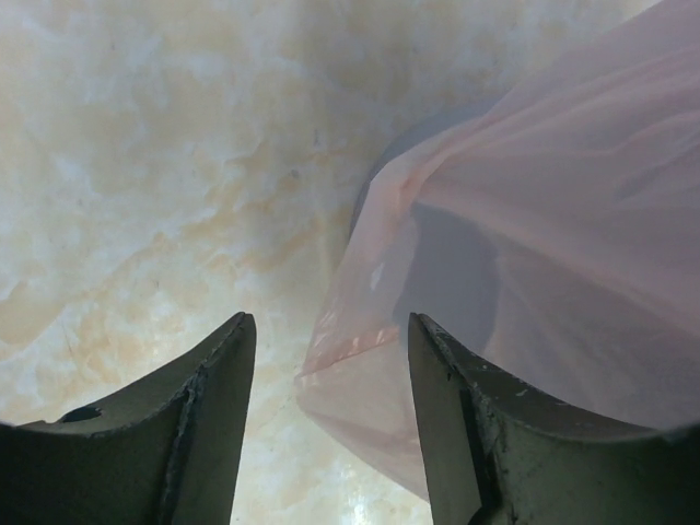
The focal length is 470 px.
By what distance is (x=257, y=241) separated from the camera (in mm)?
282

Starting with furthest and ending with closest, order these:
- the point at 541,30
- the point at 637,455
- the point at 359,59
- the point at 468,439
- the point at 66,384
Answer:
1. the point at 541,30
2. the point at 359,59
3. the point at 66,384
4. the point at 468,439
5. the point at 637,455

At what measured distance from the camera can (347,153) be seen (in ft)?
0.978

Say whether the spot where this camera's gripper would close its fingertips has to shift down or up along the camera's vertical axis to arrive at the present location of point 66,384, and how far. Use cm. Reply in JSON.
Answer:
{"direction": "down", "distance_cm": 4.7}

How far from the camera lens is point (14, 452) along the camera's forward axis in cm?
4.1

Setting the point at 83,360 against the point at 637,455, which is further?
the point at 83,360

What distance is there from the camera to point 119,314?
0.833 feet

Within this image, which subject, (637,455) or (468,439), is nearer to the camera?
(637,455)

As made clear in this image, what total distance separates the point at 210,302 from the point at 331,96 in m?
0.144

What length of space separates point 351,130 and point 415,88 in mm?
54

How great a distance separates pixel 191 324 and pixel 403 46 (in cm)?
21.7

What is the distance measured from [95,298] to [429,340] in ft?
0.665

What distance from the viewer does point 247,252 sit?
0.919ft

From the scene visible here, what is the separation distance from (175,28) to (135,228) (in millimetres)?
107

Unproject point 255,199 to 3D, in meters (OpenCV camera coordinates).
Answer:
(-0.056, -0.037, 0.277)

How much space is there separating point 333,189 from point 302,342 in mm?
100

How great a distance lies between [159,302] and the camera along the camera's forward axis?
10.33 inches

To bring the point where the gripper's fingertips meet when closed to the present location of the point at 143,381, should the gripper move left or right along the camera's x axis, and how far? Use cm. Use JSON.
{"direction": "left", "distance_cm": 3.3}

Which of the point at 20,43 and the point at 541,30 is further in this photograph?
the point at 541,30

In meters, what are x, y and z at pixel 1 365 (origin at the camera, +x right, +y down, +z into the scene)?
(-0.179, 0.053, 0.232)

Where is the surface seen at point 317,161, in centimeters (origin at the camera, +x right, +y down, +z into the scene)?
(-2.0, -6.2, 29.0)

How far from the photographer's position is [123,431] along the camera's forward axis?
0.188 feet

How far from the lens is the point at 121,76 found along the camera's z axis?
236 millimetres

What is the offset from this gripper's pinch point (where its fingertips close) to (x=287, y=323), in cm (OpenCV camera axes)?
(-3.4, 1.9, 14.9)

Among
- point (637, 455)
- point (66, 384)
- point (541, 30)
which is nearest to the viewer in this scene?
point (637, 455)

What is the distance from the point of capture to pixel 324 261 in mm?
303

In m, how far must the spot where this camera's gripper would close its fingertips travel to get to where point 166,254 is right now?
0.149
